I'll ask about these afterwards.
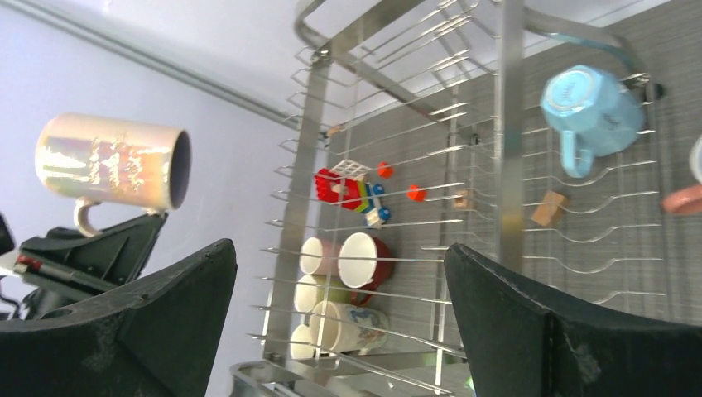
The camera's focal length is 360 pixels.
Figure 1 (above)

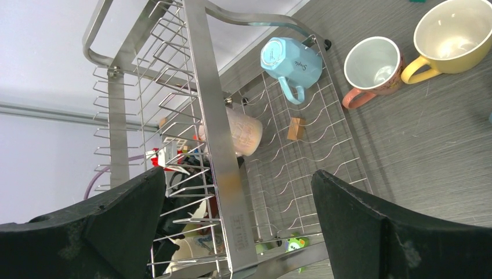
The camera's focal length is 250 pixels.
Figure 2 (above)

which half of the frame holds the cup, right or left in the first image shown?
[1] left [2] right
[1] left
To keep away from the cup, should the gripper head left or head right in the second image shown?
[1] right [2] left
[2] left
